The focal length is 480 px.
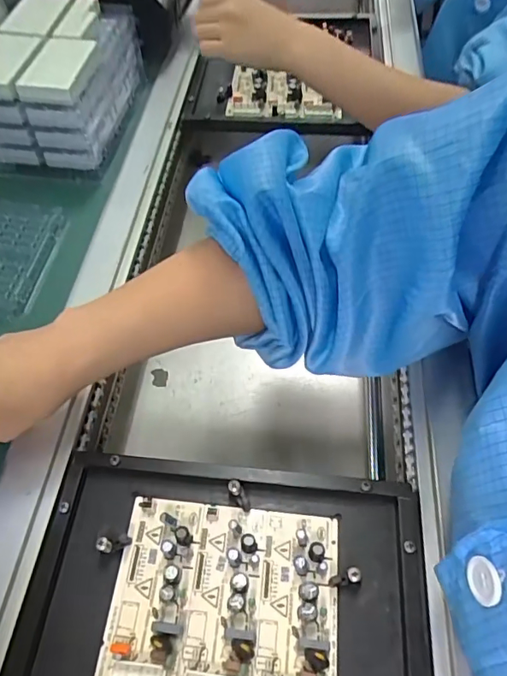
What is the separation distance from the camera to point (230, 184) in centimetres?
28.7

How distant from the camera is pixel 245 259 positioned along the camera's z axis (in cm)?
28.1

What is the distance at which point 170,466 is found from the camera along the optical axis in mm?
327

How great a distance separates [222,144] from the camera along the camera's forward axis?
0.583 metres

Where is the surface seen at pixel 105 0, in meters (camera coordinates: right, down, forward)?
(-0.167, -0.379, 0.543)

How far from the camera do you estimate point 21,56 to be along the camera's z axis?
1.643 ft

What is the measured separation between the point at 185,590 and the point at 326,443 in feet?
0.671

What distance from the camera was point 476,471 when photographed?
236 millimetres

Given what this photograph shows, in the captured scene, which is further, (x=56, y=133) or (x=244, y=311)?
(x=56, y=133)

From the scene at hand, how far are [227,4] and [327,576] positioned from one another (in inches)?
19.37

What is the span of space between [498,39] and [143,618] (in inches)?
19.80

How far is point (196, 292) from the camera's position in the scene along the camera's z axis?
31.3 centimetres

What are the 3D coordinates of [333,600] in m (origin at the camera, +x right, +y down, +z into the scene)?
(0.048, 0.159, 0.291)

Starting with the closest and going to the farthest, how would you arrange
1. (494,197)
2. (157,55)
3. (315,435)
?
(494,197), (315,435), (157,55)

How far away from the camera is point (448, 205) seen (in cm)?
23.5

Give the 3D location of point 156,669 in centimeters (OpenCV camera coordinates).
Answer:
(-5.4, 18.6, 26.5)

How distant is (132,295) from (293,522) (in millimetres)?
184

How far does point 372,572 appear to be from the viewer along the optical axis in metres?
0.298

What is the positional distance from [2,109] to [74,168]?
8.0 cm

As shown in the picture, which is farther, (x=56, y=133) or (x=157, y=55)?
(x=157, y=55)

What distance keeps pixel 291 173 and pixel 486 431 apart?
181mm

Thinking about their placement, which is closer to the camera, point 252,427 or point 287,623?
point 287,623

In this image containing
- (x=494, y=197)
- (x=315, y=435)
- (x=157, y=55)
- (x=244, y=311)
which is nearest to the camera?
(x=494, y=197)
